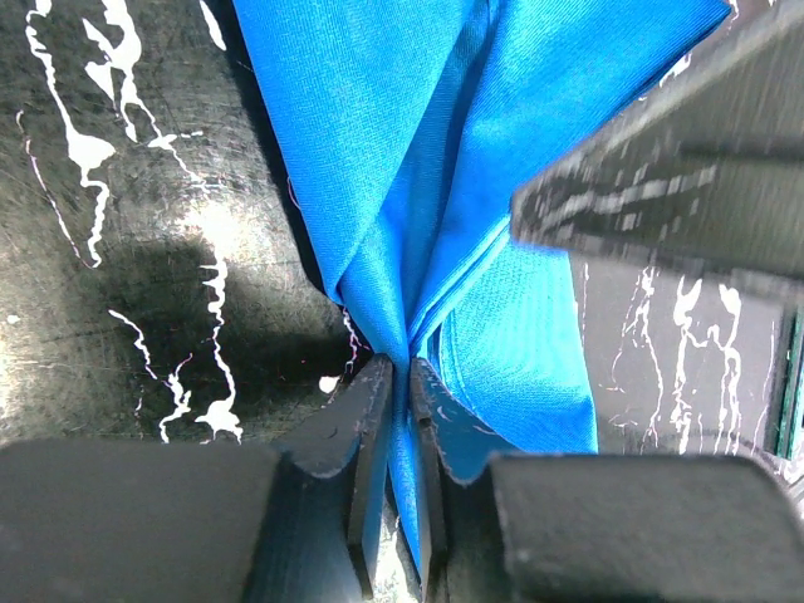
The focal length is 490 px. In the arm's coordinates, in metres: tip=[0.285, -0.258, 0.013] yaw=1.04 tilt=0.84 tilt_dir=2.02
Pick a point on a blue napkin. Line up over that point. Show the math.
Blue napkin: at (415, 112)
Going straight down, the gripper lands at: (397, 369)
Error right in the image ≈ 0.000 m
Error up in the image ≈ 0.073 m
Image right, in the arm's axes = (cos(yaw), sin(yaw)) = (cos(1.04), sin(1.04)) = (0.506, 0.862)
Image up, in the arm's axes = (-sin(yaw), cos(yaw)) = (-0.862, 0.506)
Move = error right * image right + error up * image up = 0.000 * (0.506, 0.862) + 0.073 * (-0.862, 0.506) = (-0.063, 0.037) m
Target = tip + move = (0.285, -0.258) + (-0.063, 0.037) = (0.222, -0.221) m
Length of the move = sqrt((-0.063)^2 + 0.037^2) = 0.073 m
Lined up to begin with (within 0.02 m)? 0.073 >= 0.02, so no
